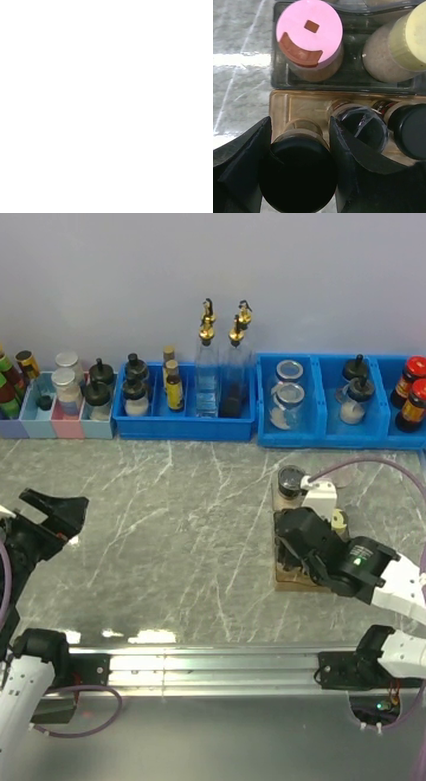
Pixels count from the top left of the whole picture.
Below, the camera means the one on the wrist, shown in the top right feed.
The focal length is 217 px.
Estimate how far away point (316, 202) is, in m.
0.108
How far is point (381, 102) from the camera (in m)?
0.210
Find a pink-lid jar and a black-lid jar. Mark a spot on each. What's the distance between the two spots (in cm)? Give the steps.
Pink-lid jar: at (309, 29), depth ≈ 15.0 cm
Black-lid jar: at (298, 178), depth ≈ 10.9 cm
Offset across the image ≈ 8.8 cm
Depth offset = 15.0 - 10.9 = 4.1 cm
Distance = sqrt(offset across the image^2 + depth offset^2) = sqrt(8.8^2 + 4.1^2) = 9.7 cm
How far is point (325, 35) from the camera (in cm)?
15.0
